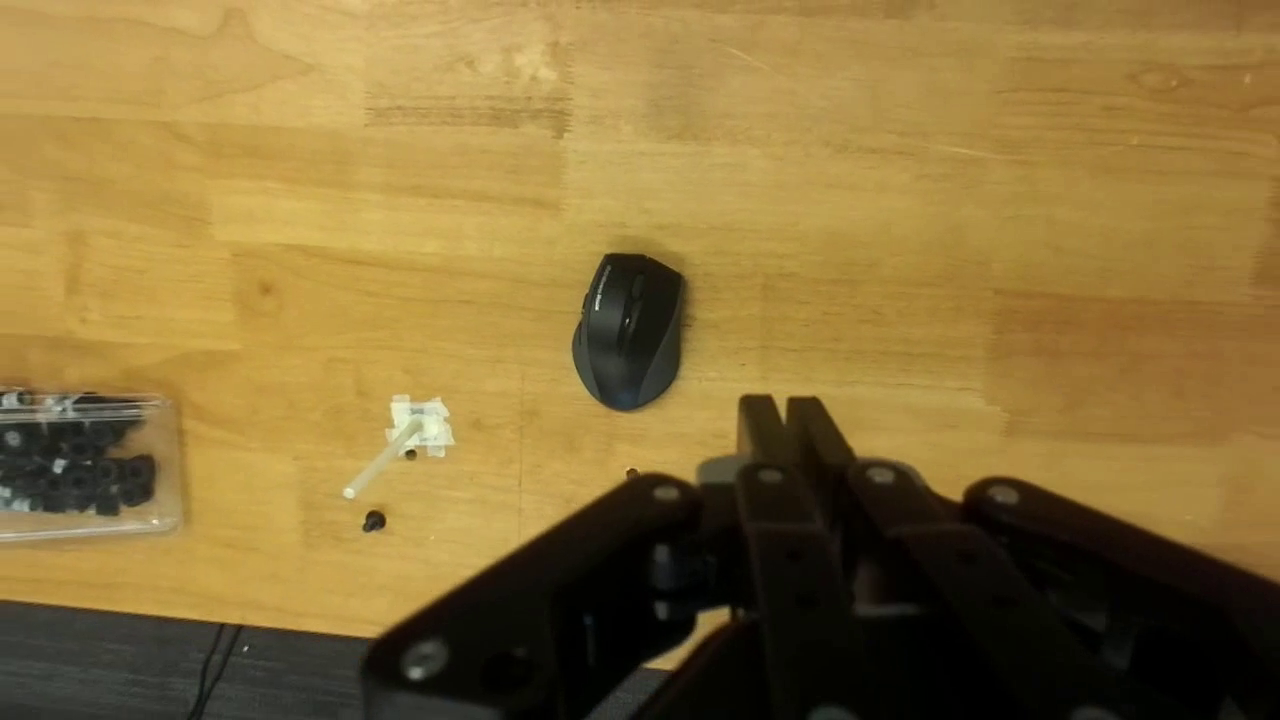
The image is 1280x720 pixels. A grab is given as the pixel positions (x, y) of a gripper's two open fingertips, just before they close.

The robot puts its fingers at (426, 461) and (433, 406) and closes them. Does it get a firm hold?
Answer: No

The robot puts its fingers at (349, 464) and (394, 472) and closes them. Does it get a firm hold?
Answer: Yes

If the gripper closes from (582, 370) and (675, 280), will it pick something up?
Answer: No

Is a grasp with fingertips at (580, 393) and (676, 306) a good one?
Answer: No

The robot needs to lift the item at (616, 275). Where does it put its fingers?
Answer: [[560, 328], [696, 336]]

